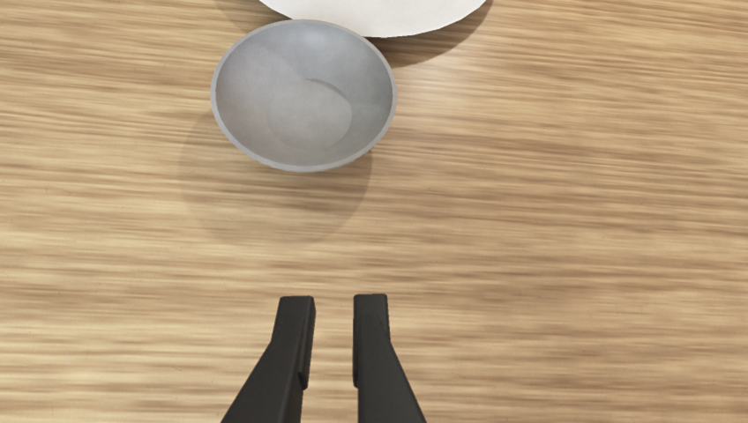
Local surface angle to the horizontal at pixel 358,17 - 14 degrees
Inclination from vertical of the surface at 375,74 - 39 degrees
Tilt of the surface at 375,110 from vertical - 48 degrees
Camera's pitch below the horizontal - 69 degrees
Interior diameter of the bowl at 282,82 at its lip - 11.6 cm
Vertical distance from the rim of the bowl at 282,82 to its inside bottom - 2.7 cm
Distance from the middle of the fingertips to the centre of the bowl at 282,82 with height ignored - 14.9 cm
